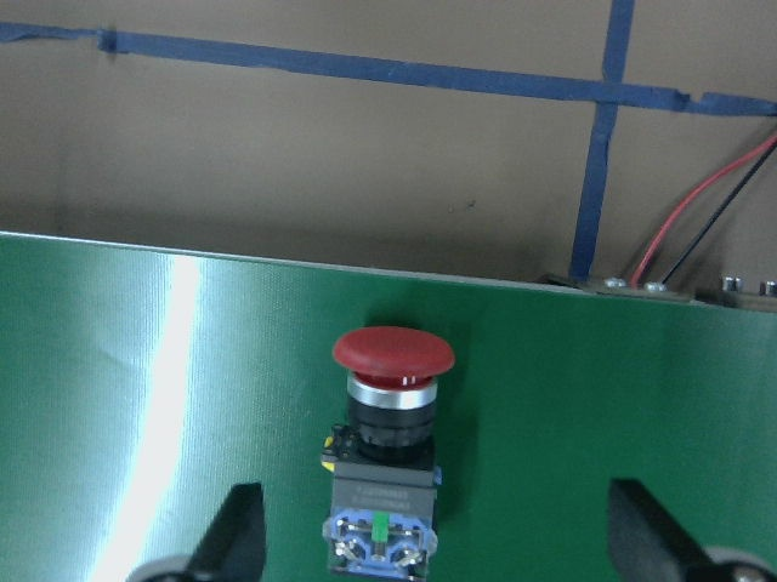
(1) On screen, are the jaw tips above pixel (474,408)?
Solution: no
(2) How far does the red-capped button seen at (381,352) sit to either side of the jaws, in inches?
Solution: left 0.6 in
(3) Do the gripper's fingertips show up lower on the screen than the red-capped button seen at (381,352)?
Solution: yes
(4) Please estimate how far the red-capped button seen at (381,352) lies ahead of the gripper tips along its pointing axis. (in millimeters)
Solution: 27 mm
